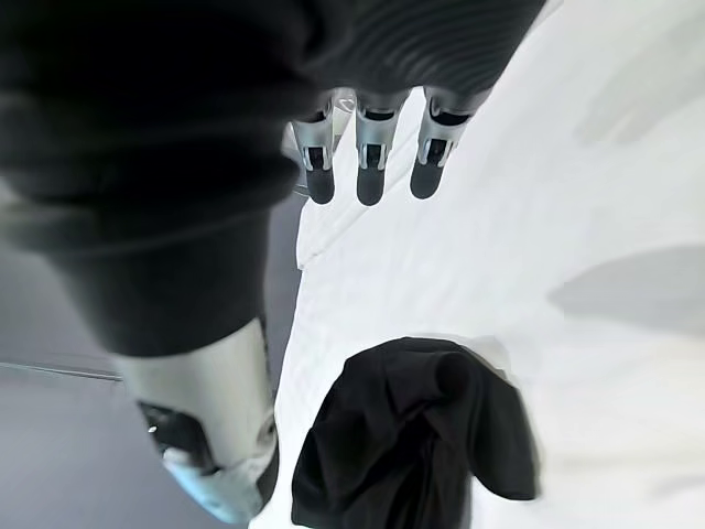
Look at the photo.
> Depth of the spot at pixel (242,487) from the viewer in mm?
72 mm
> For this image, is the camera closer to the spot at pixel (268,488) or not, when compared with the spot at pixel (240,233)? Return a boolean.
False
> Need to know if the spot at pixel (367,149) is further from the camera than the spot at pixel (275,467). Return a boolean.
True
